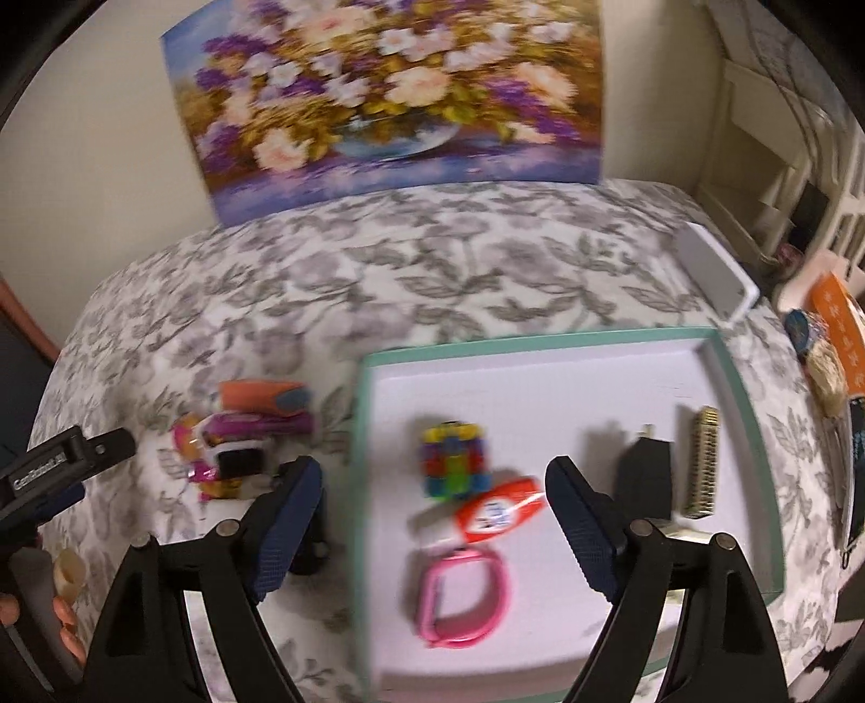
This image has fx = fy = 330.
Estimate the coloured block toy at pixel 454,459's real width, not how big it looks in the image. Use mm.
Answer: 34 mm.
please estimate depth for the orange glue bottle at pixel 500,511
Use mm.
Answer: 167 mm.
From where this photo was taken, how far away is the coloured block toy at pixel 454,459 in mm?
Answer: 171 mm.
